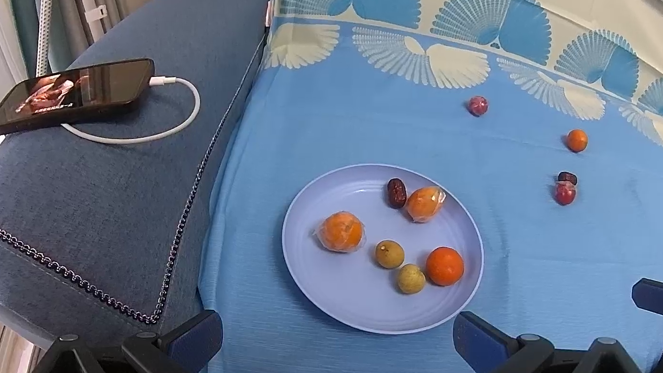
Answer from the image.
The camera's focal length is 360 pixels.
**Question:** How much is the width of the light purple plate at [349, 287] in centimetres?
**Answer:** 19.4cm

**Question:** how far apart the light purple plate at [349, 287] and the red fruit at [564, 190]
(Unit: centimetres)
**Answer:** 31.9cm

**Question:** Please tell me the depth of the red fruit at [564, 190] as seen from the camera. (Unit: centimetres)
**Answer:** 40.4cm

**Question:** Need depth of the black phone at [100, 90] from the camera. (Unit: centimetres)
**Answer:** 22.1cm

